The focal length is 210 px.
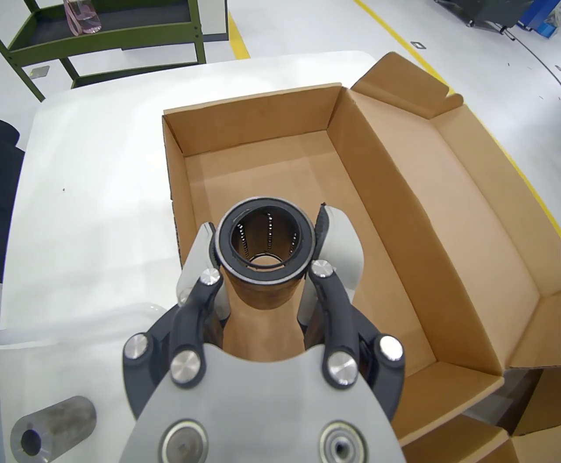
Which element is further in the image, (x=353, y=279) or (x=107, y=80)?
(x=107, y=80)

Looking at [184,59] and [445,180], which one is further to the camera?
[184,59]

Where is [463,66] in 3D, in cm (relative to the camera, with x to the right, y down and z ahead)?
(152.5, -124.5, 148.3)

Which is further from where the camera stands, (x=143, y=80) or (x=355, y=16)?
(x=355, y=16)

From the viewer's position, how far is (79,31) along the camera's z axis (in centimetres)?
68.0

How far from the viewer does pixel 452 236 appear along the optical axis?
0.181m

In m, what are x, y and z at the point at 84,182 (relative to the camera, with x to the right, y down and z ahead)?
(-0.237, -0.051, 0.255)

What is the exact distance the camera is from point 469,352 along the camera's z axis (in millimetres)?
158

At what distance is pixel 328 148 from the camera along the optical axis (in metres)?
0.284

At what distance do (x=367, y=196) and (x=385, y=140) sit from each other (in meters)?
0.064

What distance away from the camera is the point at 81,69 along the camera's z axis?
47.74 inches

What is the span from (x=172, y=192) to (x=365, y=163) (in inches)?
8.05

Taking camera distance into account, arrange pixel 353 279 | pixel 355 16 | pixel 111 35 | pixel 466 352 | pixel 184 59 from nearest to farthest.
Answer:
pixel 353 279 < pixel 466 352 < pixel 111 35 < pixel 184 59 < pixel 355 16

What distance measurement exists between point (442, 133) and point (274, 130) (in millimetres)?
277

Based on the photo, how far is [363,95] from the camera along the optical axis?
9.77 inches

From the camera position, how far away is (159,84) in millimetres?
325

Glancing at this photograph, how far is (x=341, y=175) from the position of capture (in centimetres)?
26.8

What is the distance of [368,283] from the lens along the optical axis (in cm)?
21.8

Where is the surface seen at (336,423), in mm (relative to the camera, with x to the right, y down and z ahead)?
(15, 47, 47)

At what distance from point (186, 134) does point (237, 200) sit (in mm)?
95

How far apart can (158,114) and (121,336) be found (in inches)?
11.42

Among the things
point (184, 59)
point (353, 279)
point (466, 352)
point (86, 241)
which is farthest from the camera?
point (184, 59)

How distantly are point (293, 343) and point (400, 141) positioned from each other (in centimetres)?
24.3
